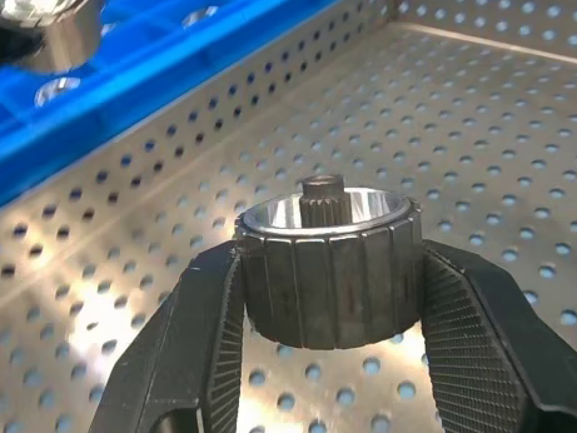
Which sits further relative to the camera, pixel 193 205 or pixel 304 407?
pixel 193 205

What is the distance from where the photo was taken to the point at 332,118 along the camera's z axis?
1.057ft

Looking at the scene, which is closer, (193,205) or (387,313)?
(387,313)

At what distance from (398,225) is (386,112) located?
0.25 meters

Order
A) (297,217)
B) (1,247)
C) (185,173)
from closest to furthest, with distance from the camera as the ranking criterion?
1. (297,217)
2. (1,247)
3. (185,173)

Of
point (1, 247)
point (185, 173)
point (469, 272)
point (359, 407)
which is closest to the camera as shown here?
point (469, 272)

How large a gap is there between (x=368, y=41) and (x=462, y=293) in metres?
0.35

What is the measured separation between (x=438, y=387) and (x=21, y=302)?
229 mm

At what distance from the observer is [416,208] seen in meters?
0.09

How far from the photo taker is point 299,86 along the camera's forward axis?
1.166ft

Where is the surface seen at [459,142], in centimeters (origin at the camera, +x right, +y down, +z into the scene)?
(9.8, -4.3, 28.4)

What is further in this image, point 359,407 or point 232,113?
point 232,113

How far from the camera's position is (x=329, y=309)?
0.277ft

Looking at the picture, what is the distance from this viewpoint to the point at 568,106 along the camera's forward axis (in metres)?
0.29

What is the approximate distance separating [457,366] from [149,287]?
0.19m

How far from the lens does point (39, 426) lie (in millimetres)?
199

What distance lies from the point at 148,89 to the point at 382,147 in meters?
0.14

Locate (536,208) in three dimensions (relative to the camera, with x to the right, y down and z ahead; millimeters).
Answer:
(120, -4, 242)

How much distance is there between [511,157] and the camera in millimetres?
272

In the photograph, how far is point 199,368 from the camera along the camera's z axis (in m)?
0.06

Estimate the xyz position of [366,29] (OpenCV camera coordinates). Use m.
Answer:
(0.061, -0.147, 0.385)

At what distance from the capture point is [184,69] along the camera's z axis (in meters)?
0.29

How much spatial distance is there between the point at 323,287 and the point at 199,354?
0.089 feet
